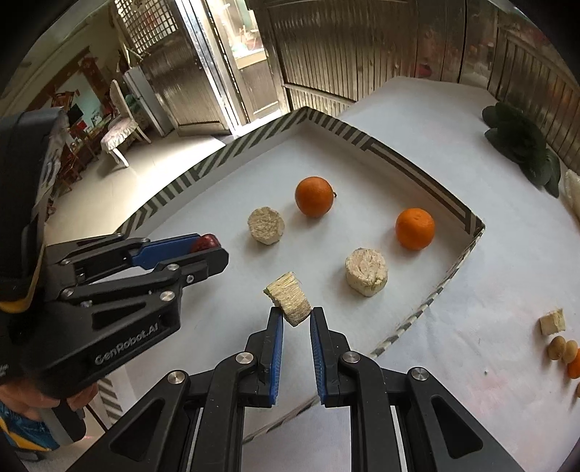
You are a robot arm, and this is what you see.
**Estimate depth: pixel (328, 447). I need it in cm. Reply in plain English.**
The distance between the camera and pixel (328, 447) comes out to 10.8cm.

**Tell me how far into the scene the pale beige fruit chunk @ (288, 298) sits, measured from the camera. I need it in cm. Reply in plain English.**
The distance between the camera and the pale beige fruit chunk @ (288, 298) comes out to 11.4cm.

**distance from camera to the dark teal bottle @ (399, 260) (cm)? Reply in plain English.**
This image doesn't seem to have a dark teal bottle in it.

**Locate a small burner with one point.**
The camera can't see the small burner from here.

